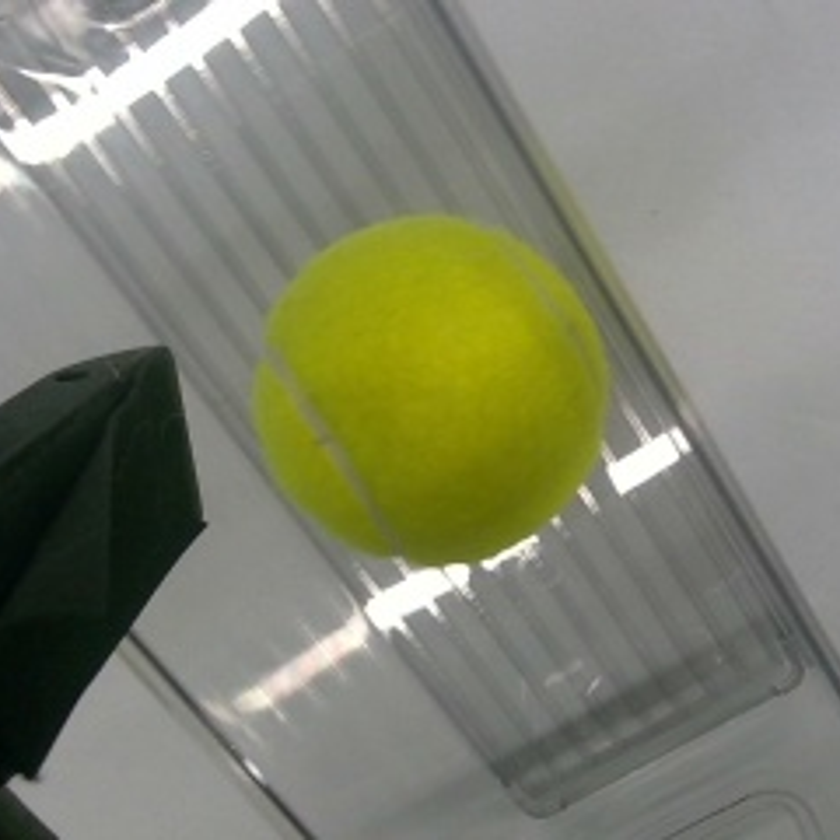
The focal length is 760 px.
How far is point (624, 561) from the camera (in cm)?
19.9
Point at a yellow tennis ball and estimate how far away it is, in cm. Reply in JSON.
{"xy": [432, 386], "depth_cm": 11.7}
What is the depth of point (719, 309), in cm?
18.2
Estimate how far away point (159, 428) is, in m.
0.078
